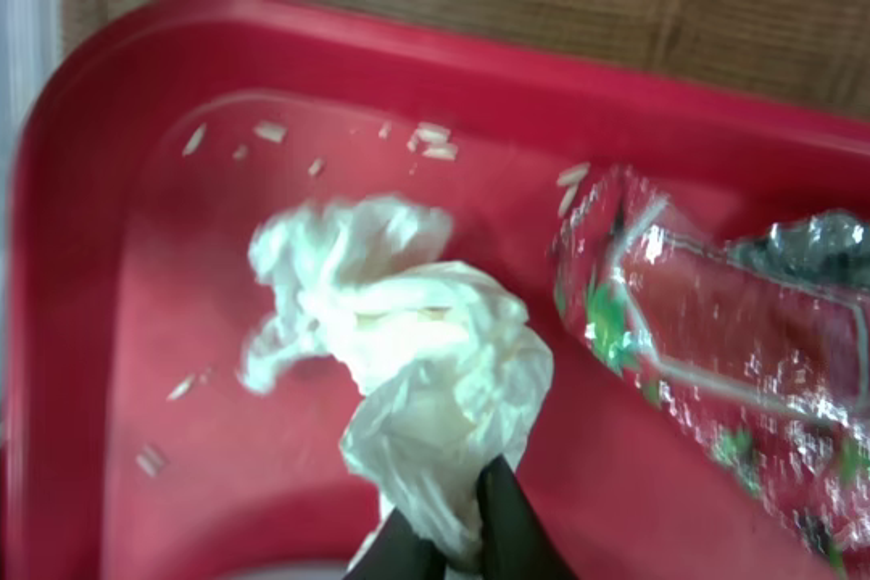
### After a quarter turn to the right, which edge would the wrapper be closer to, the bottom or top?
bottom

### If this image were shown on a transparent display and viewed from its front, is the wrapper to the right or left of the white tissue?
right

